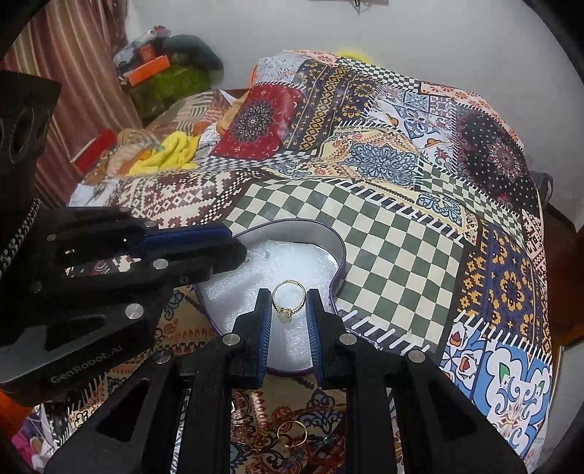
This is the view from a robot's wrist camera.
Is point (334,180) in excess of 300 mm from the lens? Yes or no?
No.

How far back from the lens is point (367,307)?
About 14.5 cm.

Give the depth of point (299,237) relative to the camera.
I'd estimate 16.0 cm.

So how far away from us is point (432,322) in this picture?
I'd estimate 13.0 cm.

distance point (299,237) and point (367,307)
I get 7.0 cm.

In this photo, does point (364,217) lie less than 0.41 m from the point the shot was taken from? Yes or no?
Yes.

